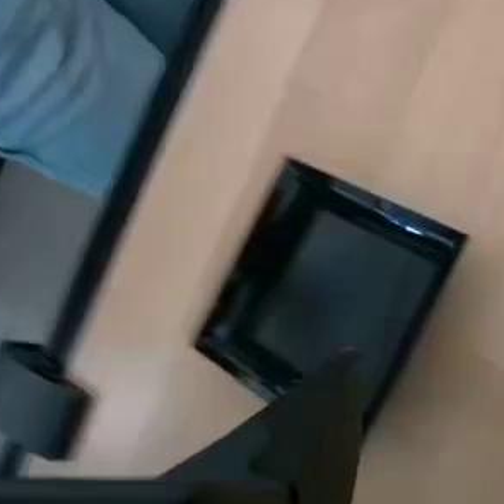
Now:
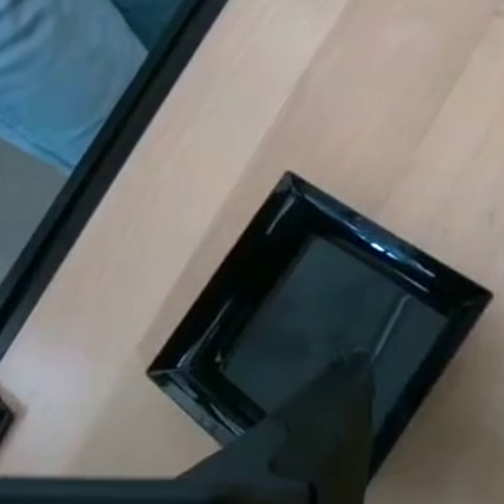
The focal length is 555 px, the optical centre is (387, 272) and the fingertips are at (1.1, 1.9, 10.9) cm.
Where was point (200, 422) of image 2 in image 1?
[244, 383]
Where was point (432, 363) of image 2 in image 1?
[422, 309]
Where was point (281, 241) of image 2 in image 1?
[289, 220]
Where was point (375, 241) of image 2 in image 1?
[367, 206]
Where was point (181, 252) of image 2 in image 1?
[209, 241]
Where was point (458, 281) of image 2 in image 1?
[439, 229]
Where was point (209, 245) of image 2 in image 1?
[228, 233]
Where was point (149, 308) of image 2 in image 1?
[188, 293]
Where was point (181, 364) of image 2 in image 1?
[220, 336]
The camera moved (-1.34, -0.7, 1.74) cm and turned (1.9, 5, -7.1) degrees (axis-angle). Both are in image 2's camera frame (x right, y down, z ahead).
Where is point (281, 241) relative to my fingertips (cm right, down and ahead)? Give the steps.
Same point in image 1: (289, 220)
Lens distortion: small
Without the rotation = (289, 220) rotated by (-1.9, -5, 7.1) degrees = (245, 223)
Shift in x = 245 - 281 = -36 px
Pixels from centre = 245 - 387 = -142 px
Depth = (focal length * move right - pixels from centre * move ahead) / shift = (555 * (-1.34) - (-142) * 1.74) / (-36) = (-743.7 - (-247.08)) / (-36) = -496.62 / (-36) = 13.8 cm
Right of the camera = (x - centre x) * depth / focal length = (281 - 387) * 13.8 / 555 = -2.6 cm
Down from the camera = (y - centre y) * depth / focal length = (241 - 272) * 13.8 / 555 = -0.8 cm
Offset = (right, down, depth) - fingertips = (-2.6, -0.8, 13.8) - (1.1, 1.9, 10.9) = (-3.7, -2.7, 2.9) cm
If I closed now, would that point be between the fingertips? no
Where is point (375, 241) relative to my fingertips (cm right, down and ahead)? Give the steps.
Same point in image 1: (367, 206)
Lens distortion: small
Without the rotation = (367, 206) rotated by (-1.9, -5, 7.1) degrees = (326, 219)
Shift in x = 326 - 375 = -49 px
Pixels from centre = 326 - 387 = -61 px
Depth = (focal length * move right - pixels from centre * move ahead) / shift = (555 * (-1.34) - (-61) * 1.74) / (-49) = (-743.7 - (-106.14)) / (-49) = -637.56 / (-49) = 13.0 cm
Right of the camera = (x - centre x) * depth / focal length = (375 - 387) * 13.0 / 555 = -0.3 cm
Down from the camera = (y - centre y) * depth / focal length = (241 - 272) * 13.0 / 555 = -0.7 cm
Offset = (right, down, depth) - fingertips = (-0.3, -0.7, 13.0) - (1.1, 1.9, 10.9) = (-1.4, -2.6, 2.1) cm
If I closed now, would that point be between the fingertips? no
